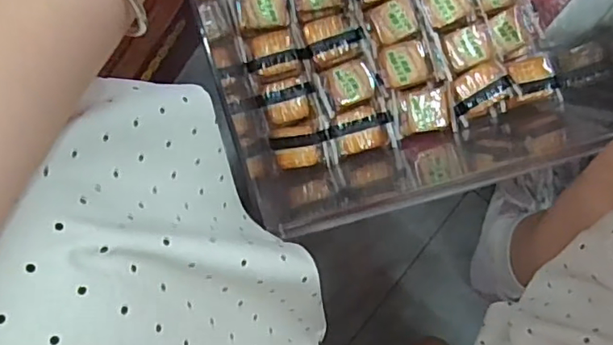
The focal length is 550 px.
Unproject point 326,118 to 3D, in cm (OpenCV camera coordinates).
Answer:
(1.9, -5.2, 52.9)

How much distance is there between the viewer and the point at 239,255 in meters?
0.272

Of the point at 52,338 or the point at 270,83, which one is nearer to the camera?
the point at 52,338

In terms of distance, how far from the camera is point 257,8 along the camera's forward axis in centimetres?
54.1

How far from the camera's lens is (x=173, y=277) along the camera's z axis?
26.2 cm

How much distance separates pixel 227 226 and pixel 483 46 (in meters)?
0.319

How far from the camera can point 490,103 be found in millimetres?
518

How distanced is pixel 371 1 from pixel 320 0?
0.049m

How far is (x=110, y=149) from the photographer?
0.272 metres

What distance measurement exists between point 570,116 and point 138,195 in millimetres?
428

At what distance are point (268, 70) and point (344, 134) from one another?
0.097 metres

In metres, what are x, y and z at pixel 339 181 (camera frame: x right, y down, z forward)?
(0.032, 0.008, 0.538)

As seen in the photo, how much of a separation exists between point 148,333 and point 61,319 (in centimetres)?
3.7

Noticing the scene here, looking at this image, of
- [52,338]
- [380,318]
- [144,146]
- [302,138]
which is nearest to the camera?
[52,338]

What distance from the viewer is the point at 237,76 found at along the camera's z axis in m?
0.534

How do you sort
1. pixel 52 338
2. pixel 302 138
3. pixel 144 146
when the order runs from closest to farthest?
1. pixel 52 338
2. pixel 144 146
3. pixel 302 138

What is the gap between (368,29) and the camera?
533 mm

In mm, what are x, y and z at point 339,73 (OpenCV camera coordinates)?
(32, -95, 529)

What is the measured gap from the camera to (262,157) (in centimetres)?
53.7

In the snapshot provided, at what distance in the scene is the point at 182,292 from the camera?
0.867 ft

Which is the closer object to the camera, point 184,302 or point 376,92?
point 184,302

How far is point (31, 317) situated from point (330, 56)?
1.290 ft

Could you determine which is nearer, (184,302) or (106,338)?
(106,338)
